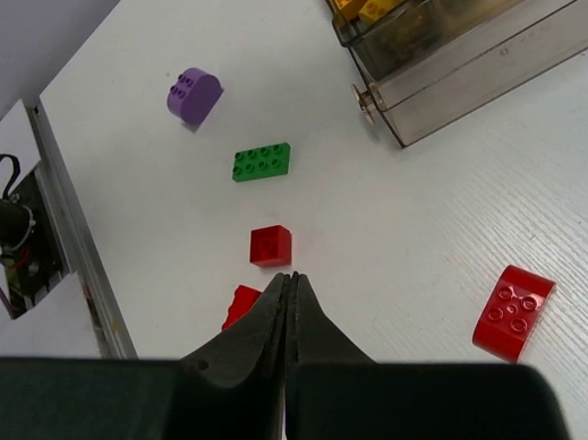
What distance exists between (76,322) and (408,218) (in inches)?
15.99

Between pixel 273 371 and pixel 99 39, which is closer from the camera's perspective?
pixel 273 371

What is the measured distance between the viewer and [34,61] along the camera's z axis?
2.585 feet

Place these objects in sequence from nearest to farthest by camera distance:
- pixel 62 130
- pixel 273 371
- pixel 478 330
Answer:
pixel 273 371 → pixel 478 330 → pixel 62 130

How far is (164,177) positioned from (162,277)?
128mm

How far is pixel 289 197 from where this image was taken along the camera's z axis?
1.431 ft

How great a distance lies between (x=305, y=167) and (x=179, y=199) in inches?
6.46

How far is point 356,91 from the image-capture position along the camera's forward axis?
0.383 metres

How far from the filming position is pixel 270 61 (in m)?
0.519

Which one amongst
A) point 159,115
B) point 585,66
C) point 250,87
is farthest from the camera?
point 159,115

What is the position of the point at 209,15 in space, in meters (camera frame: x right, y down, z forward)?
(-0.115, -0.278, 0.613)

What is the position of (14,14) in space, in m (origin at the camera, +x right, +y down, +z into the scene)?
(-0.446, -0.329, 0.730)

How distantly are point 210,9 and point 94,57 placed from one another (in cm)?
24.2

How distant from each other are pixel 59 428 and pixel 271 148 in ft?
1.431

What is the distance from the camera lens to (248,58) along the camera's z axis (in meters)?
0.539

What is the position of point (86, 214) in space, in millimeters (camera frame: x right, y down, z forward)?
(-276, -7, 600)

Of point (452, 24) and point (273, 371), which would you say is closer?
point (273, 371)

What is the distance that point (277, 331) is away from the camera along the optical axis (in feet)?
0.314

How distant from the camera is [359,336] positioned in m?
0.352

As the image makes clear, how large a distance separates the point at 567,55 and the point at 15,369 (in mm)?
417

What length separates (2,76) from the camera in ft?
2.559

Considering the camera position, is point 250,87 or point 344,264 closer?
point 344,264

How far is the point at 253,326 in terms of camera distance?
9.8 centimetres
